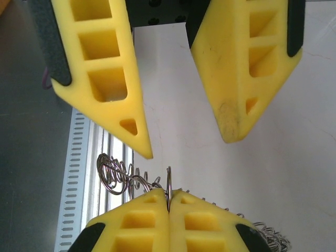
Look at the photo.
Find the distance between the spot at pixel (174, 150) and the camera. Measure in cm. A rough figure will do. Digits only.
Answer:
41
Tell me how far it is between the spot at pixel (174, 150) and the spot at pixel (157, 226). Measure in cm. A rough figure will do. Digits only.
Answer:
34
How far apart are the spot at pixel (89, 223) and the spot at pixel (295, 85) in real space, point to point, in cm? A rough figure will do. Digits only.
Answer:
53
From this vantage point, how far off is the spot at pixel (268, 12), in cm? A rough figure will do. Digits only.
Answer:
7
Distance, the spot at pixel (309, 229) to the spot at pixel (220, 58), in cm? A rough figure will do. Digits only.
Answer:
41
